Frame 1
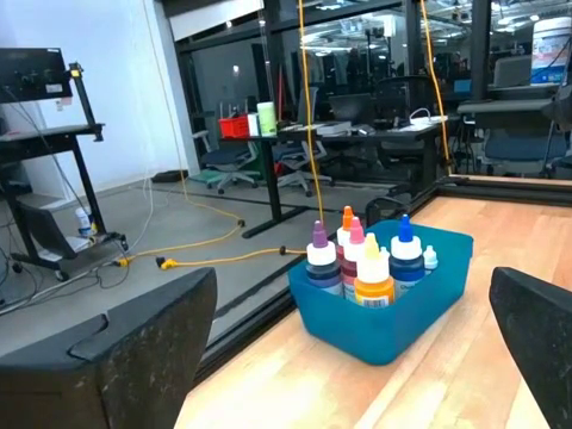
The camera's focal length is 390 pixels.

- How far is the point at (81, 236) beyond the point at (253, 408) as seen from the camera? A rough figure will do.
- 2.6 metres
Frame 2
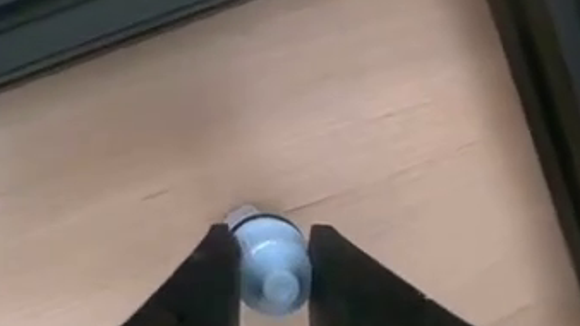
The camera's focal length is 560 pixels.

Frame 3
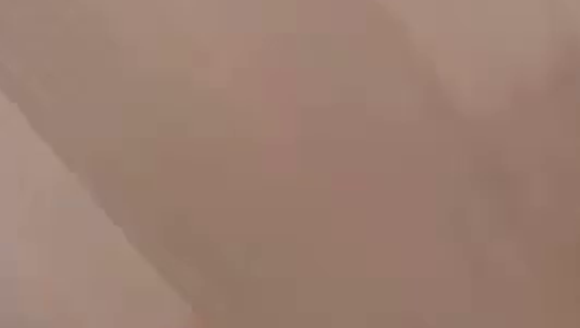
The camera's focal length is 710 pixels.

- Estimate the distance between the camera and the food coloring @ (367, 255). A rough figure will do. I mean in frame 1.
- 0.3 metres
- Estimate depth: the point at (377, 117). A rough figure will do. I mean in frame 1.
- 2.5 metres
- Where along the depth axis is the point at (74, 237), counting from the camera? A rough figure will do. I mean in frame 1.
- 2.9 metres
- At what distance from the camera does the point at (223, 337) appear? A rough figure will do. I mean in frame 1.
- 0.4 metres
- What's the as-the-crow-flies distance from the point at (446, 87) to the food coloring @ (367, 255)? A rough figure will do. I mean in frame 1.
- 2.6 metres
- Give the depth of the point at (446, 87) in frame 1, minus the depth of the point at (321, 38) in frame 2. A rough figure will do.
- 2.4 metres
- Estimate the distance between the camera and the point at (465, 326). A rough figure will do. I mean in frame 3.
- 0.2 metres
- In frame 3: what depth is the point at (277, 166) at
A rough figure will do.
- 0.2 metres
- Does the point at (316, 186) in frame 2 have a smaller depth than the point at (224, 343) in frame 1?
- yes
